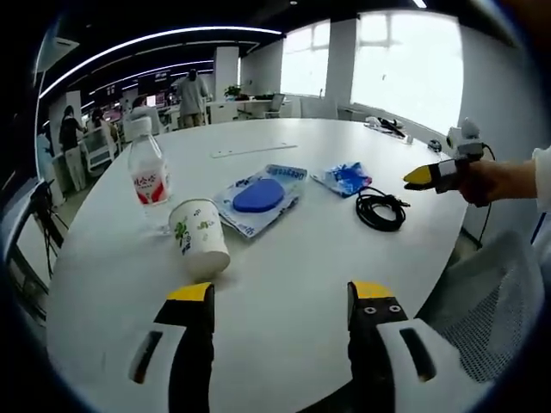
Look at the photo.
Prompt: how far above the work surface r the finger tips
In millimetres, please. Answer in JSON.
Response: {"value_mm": 78}

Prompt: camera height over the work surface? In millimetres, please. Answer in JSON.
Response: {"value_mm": 192}

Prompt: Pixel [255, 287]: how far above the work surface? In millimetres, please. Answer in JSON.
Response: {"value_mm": 0}

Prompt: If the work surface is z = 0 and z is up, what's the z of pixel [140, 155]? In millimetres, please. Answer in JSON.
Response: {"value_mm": 132}

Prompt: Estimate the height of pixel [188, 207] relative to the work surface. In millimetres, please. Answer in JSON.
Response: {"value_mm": 64}

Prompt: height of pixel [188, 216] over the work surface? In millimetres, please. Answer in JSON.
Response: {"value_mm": 61}

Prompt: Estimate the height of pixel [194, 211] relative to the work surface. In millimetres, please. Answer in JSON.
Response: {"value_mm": 63}

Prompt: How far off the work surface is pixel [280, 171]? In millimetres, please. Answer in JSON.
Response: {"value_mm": 20}

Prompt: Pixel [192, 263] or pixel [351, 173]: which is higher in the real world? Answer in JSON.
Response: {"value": "pixel [192, 263]"}

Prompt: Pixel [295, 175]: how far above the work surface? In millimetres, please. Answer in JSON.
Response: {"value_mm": 21}

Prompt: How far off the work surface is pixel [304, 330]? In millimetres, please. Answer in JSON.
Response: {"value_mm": 0}

